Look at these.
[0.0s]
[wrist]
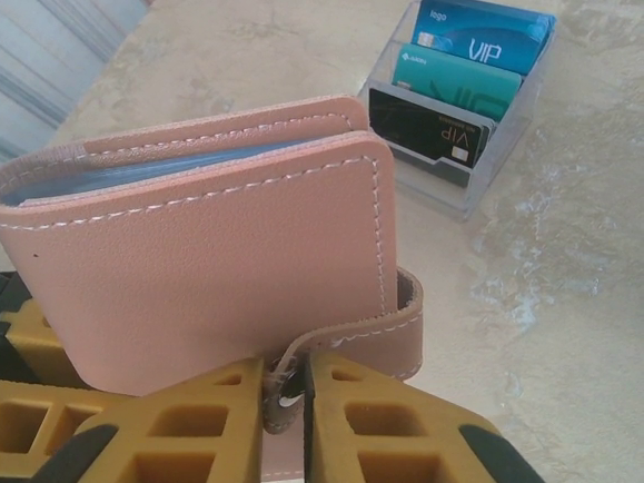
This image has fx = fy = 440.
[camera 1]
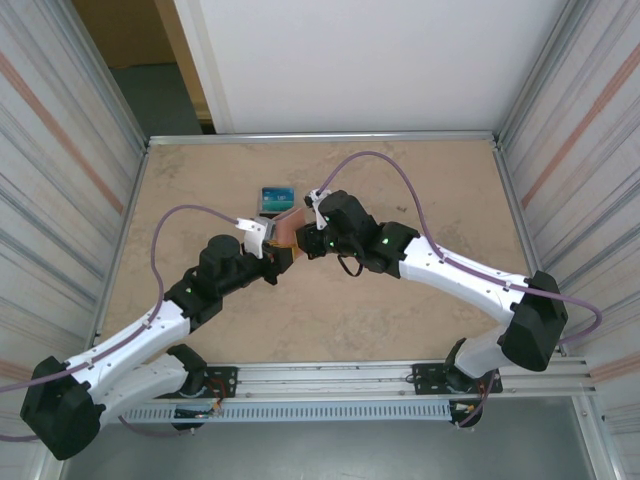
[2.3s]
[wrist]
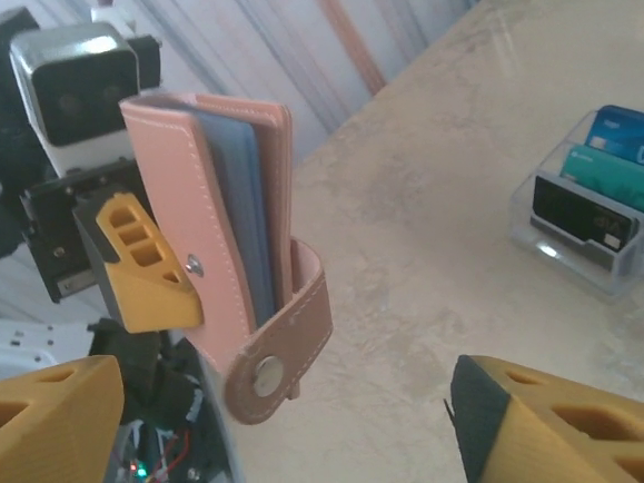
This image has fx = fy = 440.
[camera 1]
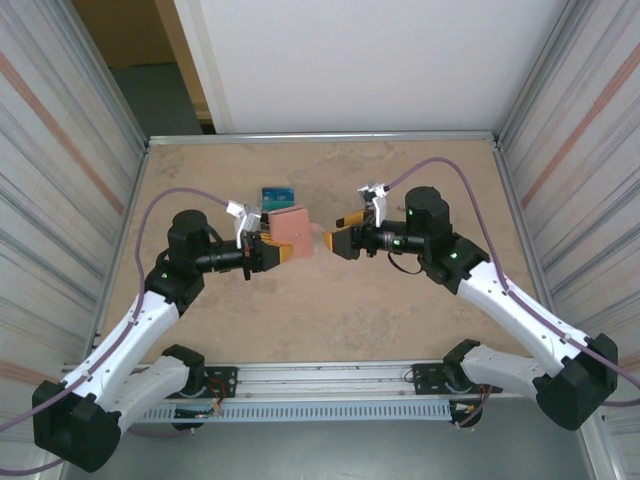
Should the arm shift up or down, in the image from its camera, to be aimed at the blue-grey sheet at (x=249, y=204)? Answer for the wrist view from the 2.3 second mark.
up
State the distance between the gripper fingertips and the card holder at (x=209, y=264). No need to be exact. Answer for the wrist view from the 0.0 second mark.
4 centimetres
